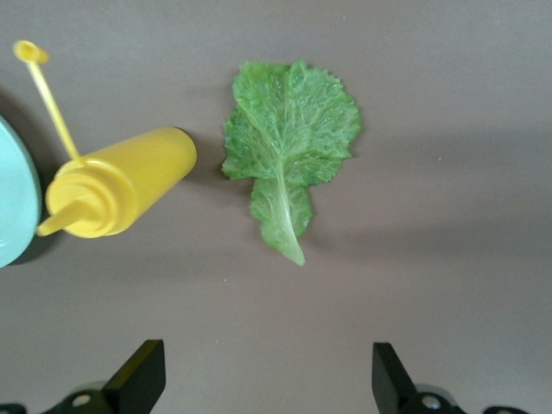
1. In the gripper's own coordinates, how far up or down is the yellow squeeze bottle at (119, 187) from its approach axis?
In the gripper frame, the vertical correction needed to align with the yellow squeeze bottle at (119, 187) is 7.4 cm up.
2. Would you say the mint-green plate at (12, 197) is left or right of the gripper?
I'm going with left.
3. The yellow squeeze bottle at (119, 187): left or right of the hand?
Confirmed: left.
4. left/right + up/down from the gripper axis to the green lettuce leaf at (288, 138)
To center the green lettuce leaf at (288, 138) on the tool axis, the gripper moves 0.7 cm right and 11.3 cm up.
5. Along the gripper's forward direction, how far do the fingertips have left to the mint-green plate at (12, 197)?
19.6 cm along the approach axis.
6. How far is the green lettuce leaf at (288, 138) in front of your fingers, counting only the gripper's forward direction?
The green lettuce leaf at (288, 138) is 15.0 cm ahead.
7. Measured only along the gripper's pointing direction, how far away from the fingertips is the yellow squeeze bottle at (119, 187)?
4.1 cm in the pointing direction.
